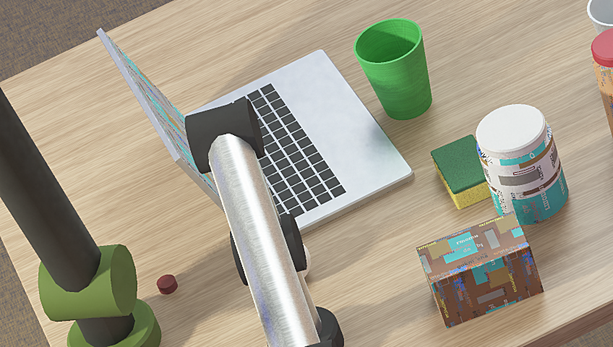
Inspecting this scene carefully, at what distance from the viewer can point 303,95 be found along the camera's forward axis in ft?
10.439

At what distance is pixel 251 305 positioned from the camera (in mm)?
2934

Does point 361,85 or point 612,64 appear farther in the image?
point 361,85

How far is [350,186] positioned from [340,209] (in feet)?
0.129

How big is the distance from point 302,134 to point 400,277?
1.005ft

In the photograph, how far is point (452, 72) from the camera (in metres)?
3.150

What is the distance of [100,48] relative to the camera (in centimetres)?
340.6

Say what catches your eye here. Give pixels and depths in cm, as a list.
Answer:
- sponge [462, 171]: 295.5 cm
- cap [167, 284]: 298.7 cm

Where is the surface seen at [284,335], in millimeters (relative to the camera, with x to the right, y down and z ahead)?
(-22, 159, 2423)

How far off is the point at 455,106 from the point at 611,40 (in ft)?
0.938

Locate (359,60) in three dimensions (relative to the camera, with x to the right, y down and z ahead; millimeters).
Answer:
(66, -140, 3052)

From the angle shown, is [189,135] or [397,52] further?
[397,52]

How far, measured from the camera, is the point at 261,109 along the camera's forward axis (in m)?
3.184

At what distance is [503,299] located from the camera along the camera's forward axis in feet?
9.202

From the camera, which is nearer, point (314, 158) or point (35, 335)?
point (314, 158)

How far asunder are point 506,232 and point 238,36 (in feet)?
2.224

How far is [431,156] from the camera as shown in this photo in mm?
2999

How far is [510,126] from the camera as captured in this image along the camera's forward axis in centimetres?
285.2
